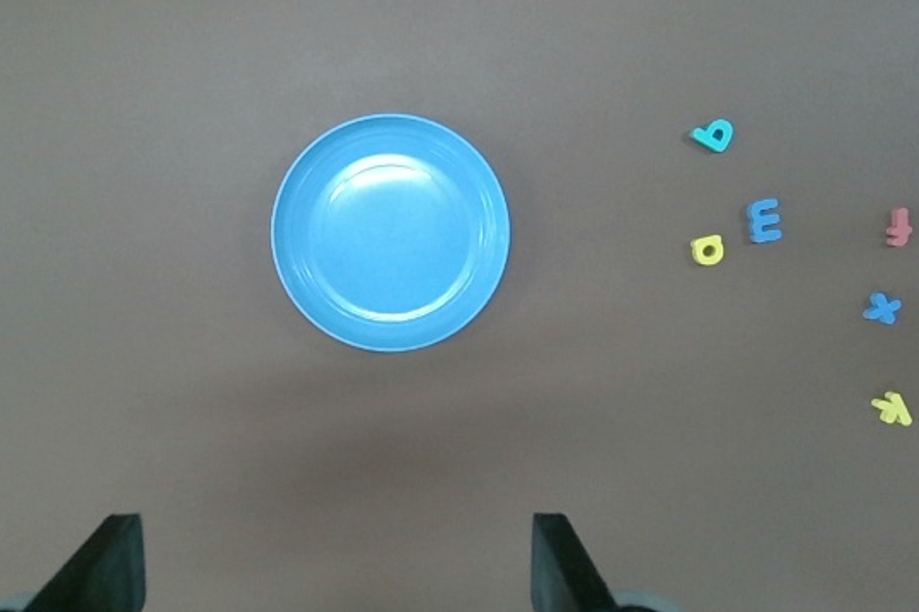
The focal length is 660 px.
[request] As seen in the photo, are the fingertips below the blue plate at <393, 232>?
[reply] Yes.
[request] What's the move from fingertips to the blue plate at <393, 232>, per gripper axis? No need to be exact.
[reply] The fingertips need to go 20 millimetres to the right, 66 millimetres up and 409 millimetres forward.
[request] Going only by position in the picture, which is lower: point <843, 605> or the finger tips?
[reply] In the picture, point <843, 605> appears lower than the finger tips.
